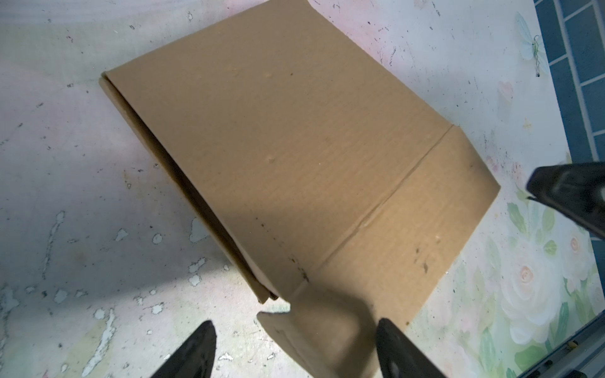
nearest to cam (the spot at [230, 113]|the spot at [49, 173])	spot at [230, 113]
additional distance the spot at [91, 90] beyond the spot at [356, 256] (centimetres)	5.9
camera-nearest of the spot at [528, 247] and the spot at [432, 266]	spot at [432, 266]
